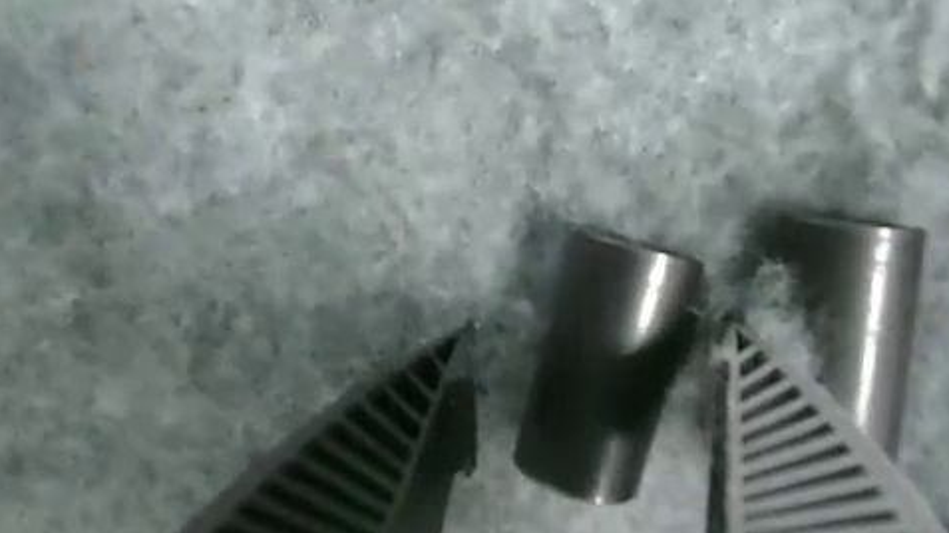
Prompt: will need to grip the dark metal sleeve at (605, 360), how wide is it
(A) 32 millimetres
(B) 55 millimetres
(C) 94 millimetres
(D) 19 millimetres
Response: (D)

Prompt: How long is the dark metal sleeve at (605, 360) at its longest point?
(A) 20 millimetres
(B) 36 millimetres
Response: (B)

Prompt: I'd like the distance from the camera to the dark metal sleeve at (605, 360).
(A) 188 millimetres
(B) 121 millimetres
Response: (B)

